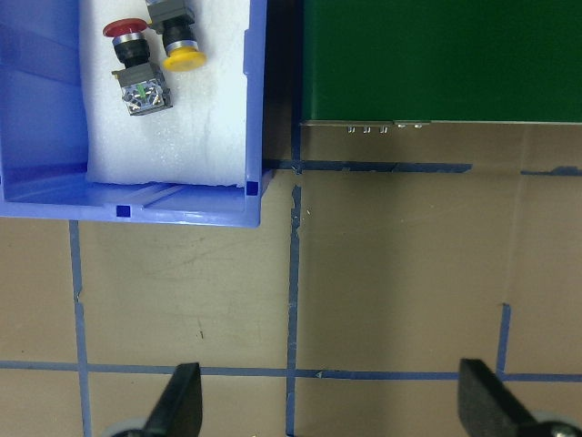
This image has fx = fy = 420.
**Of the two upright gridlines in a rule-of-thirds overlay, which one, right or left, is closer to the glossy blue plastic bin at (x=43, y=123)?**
left

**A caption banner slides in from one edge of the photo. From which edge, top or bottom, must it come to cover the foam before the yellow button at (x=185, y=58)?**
bottom

